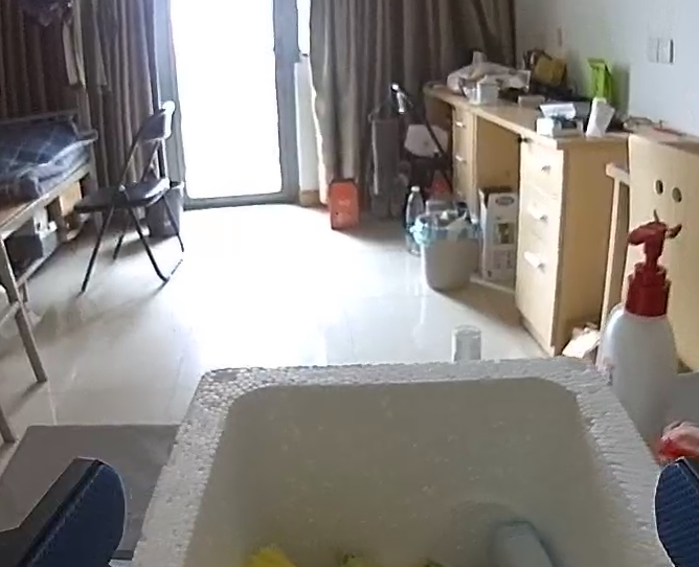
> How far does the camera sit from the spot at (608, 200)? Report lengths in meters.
1.75 metres
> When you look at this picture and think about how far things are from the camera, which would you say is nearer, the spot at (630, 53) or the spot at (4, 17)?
the spot at (630, 53)
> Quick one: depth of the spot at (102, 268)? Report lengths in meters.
2.98 metres
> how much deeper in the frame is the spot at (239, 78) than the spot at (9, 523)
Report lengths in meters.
3.24 metres
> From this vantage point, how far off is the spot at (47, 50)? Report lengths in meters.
3.27 metres
